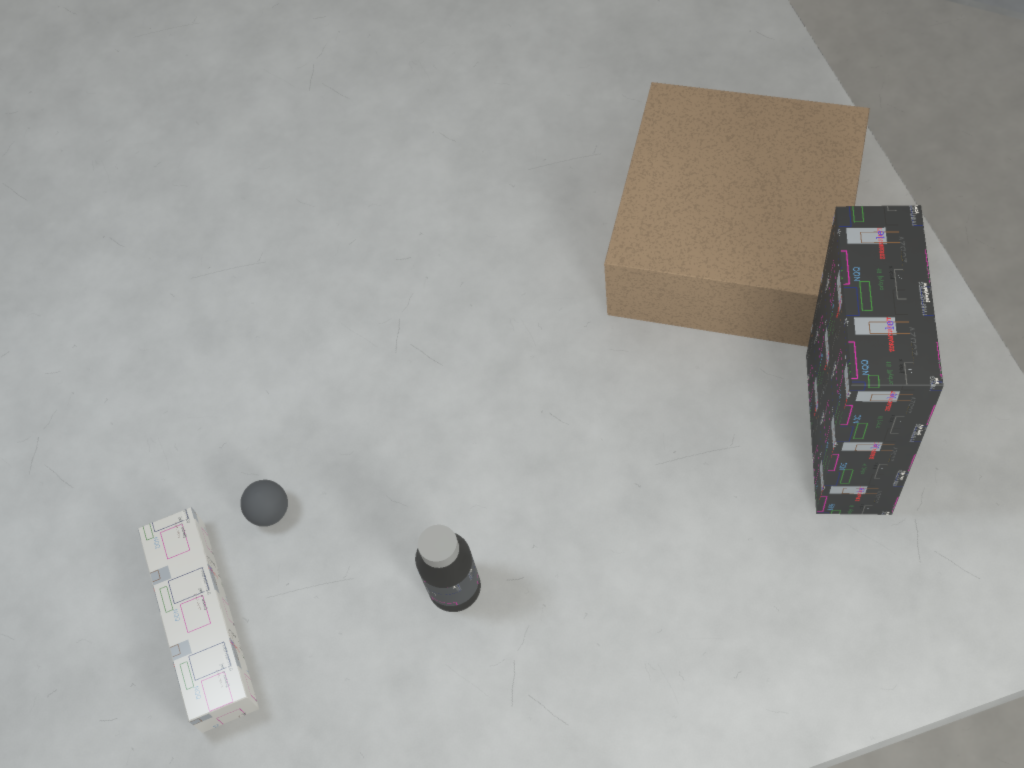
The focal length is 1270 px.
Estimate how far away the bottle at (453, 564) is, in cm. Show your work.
Physical span ≈ 4.2 cm
Edge pixels: (422, 579), (472, 556)
Span in the image = √((472 − 422)² + (579 − 556)²) = 55 px
Distance from the camera = focal length × physical span / span in the image = 1270 × 4.2 / 55 = 97.0 cm
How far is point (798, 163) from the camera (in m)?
1.115
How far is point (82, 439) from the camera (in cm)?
114.7
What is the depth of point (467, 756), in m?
0.972
